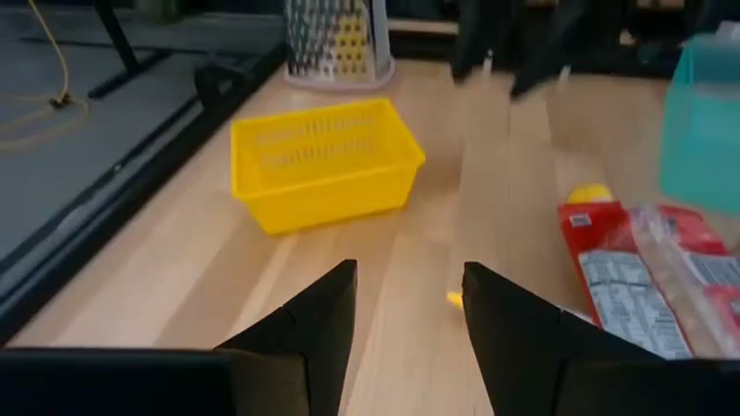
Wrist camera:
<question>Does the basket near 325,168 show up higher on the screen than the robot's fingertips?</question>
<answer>Yes</answer>
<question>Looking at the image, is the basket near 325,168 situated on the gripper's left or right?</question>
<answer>Left</answer>
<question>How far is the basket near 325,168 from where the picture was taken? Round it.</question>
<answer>~39 centimeters</answer>
